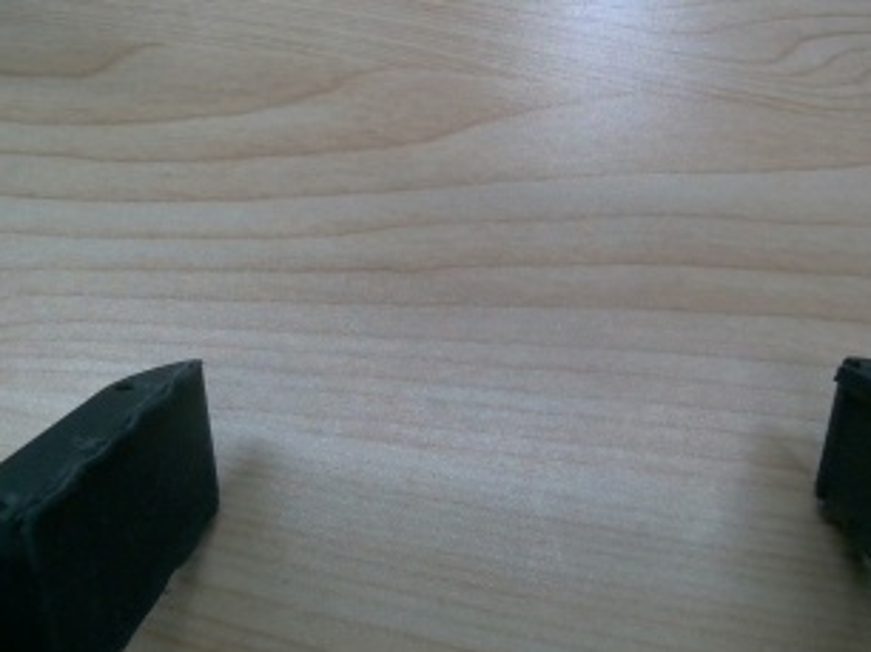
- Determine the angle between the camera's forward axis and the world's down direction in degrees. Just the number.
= 28
